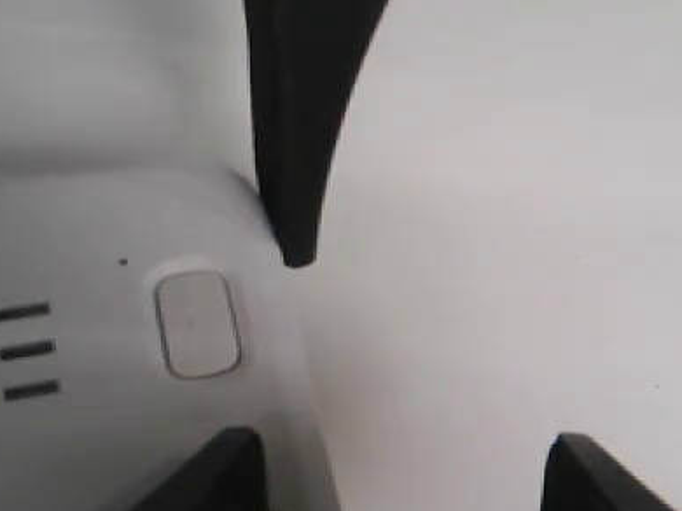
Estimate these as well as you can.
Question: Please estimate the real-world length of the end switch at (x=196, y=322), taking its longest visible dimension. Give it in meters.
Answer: 0.017 m

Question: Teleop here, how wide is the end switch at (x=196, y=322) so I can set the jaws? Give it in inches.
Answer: 0.4 in

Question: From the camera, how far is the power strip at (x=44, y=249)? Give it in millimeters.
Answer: 127 mm

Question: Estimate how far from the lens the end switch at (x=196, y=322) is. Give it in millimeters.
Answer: 129 mm

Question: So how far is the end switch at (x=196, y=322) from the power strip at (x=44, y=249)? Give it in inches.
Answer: 1.0 in

